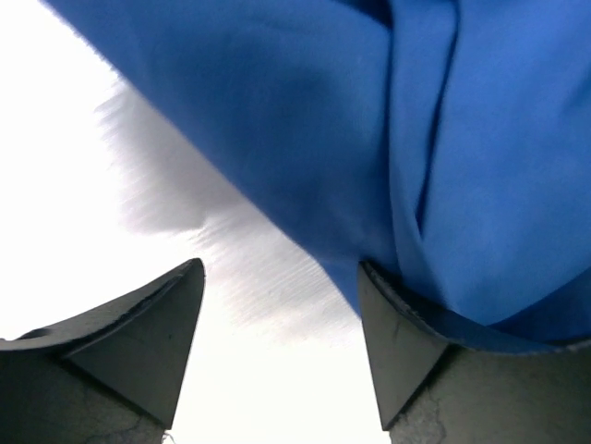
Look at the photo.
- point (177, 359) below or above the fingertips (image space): below
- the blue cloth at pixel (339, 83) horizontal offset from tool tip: 0.7 inches to the right
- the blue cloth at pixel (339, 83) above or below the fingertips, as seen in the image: above
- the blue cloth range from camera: 4.6 inches
